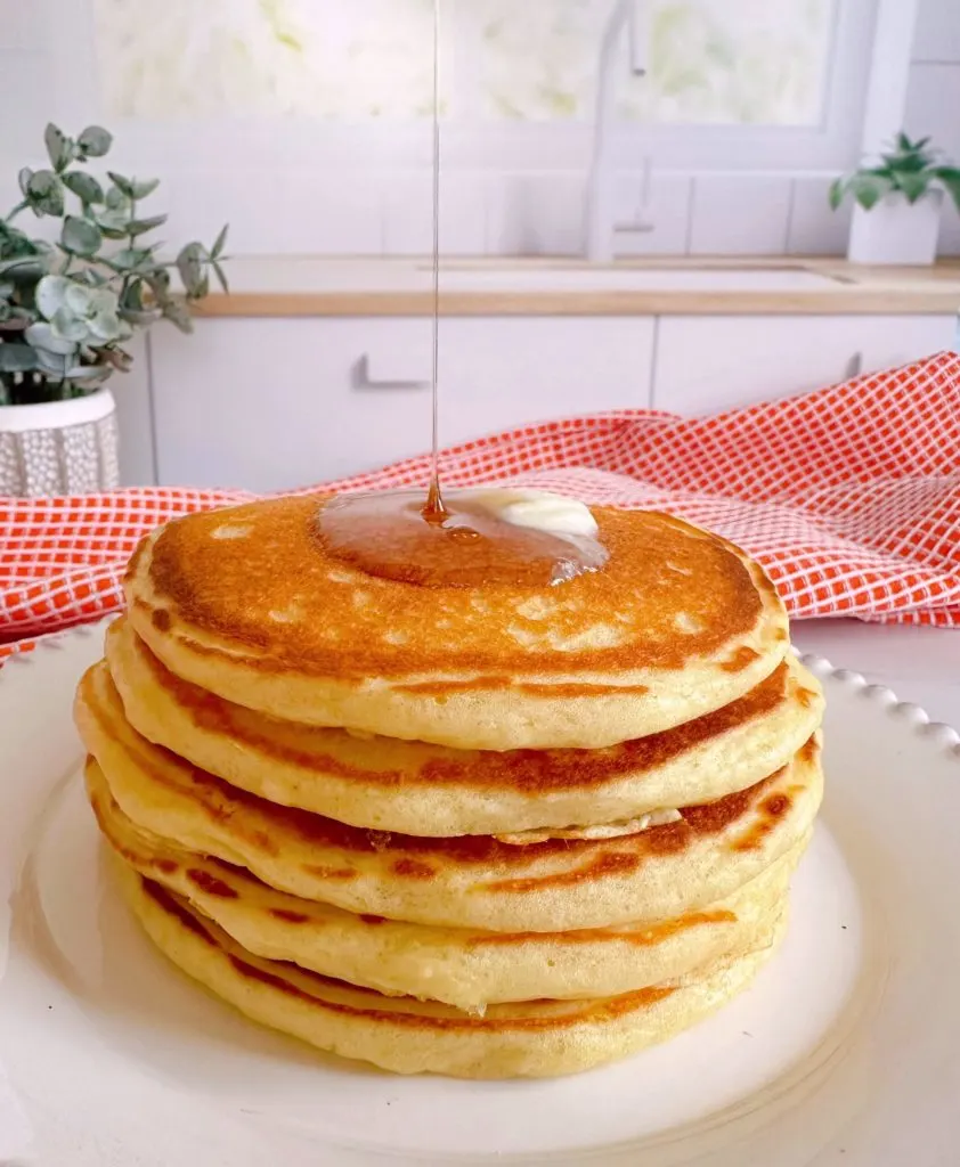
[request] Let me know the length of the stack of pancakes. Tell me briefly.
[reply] I'd say 0.131 m.
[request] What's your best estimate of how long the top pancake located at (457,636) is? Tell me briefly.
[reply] Maybe 0.119 m.
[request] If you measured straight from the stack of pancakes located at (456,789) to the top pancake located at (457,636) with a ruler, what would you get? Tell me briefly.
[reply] 0.029 m or so.
